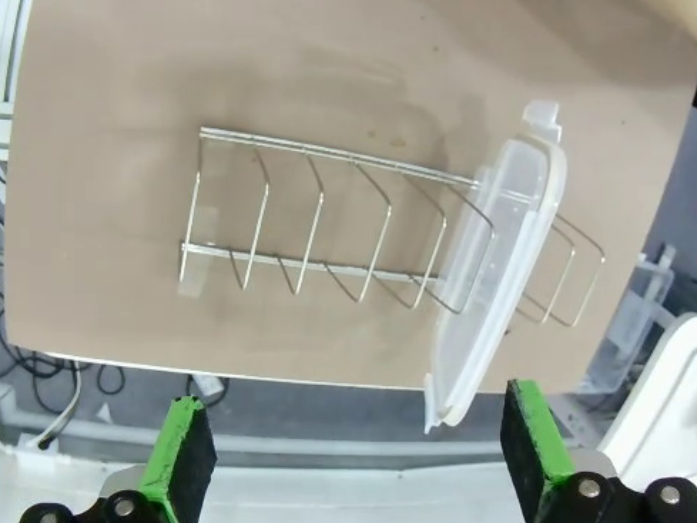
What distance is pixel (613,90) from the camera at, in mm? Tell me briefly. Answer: From the viewpoint of this photo, pixel (613,90) is 422mm away.
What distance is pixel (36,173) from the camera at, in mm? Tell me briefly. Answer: From the viewpoint of this photo, pixel (36,173) is 325mm away.
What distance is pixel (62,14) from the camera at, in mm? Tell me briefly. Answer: From the viewpoint of this photo, pixel (62,14) is 288mm away.
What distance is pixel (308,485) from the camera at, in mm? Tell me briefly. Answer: From the viewpoint of this photo, pixel (308,485) is 1625mm away.
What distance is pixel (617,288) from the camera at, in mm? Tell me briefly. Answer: From the viewpoint of this photo, pixel (617,288) is 521mm away.
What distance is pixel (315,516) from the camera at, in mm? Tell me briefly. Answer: From the viewpoint of this photo, pixel (315,516) is 1515mm away.
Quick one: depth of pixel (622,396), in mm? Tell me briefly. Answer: Relative to the camera, pixel (622,396) sits at a depth of 1916mm.
